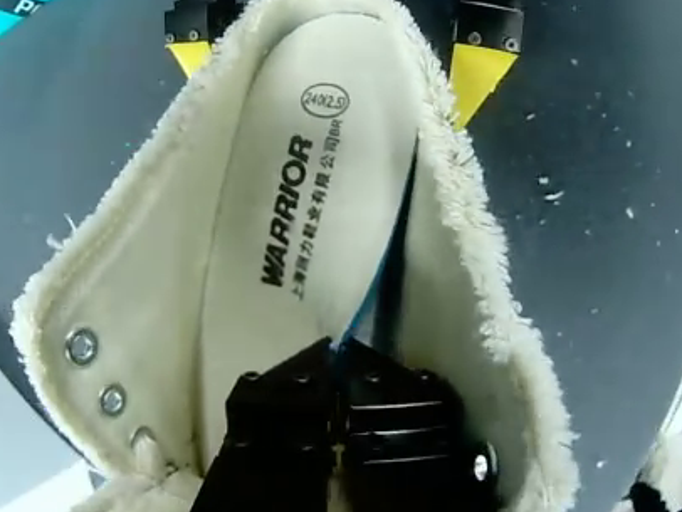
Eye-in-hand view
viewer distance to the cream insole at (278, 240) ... 0.106 meters.
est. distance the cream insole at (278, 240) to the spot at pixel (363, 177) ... 0.032 meters.
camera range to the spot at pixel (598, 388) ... 0.120 meters.
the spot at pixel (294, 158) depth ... 0.104 meters.
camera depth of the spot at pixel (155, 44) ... 0.152 meters.
